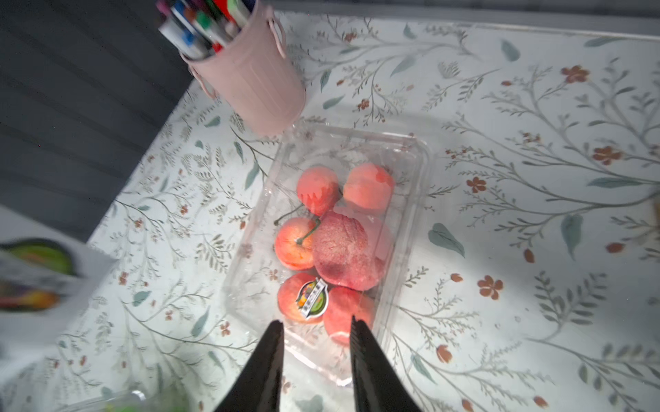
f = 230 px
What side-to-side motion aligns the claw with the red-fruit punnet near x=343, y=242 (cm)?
Right 1.6 cm

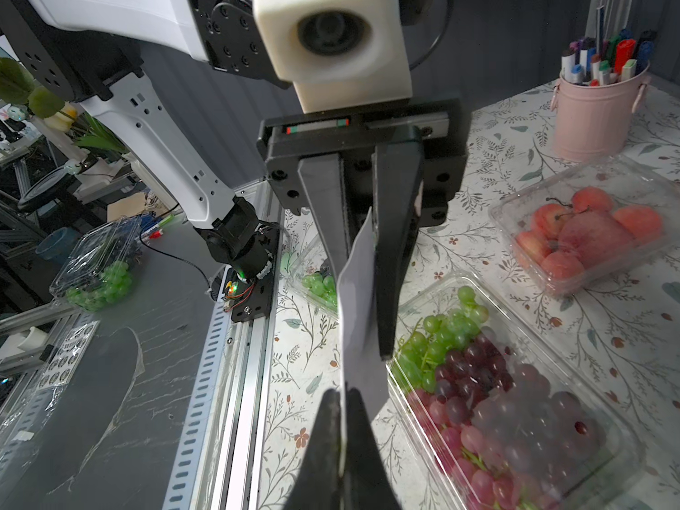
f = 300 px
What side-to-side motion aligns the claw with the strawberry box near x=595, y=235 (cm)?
Right 26.4 cm

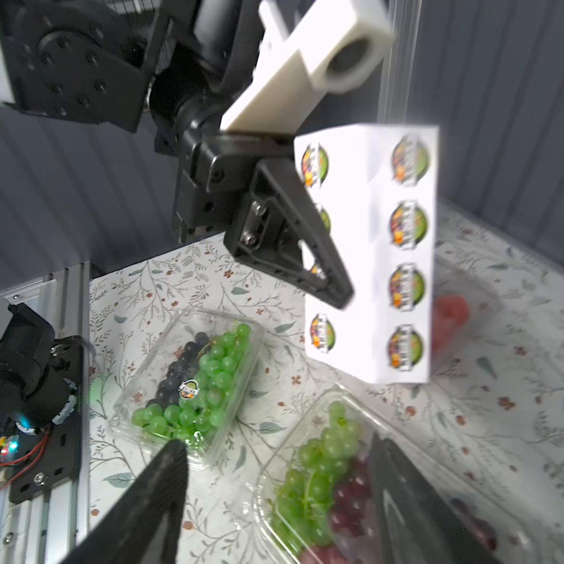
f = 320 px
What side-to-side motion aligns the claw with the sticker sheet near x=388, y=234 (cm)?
Right 4.9 cm

